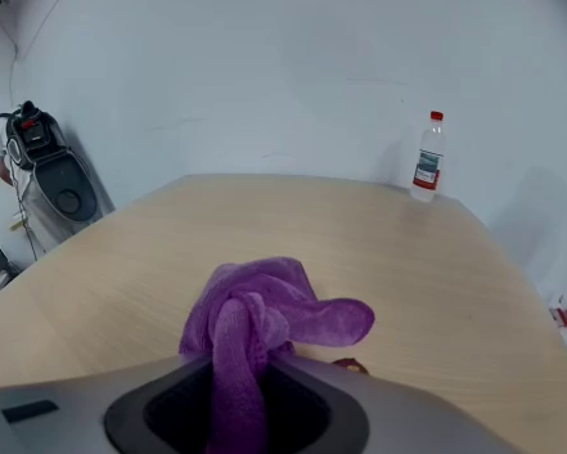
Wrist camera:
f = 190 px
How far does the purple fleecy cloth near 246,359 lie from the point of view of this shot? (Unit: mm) Around 76 mm.
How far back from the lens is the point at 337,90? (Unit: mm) Around 547 mm.
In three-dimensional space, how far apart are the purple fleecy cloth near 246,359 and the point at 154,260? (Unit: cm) Around 25.8 cm.
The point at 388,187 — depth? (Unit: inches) Around 23.9 in.
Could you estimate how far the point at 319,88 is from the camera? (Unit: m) Around 0.554 m.
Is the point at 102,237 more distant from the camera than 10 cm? Yes.
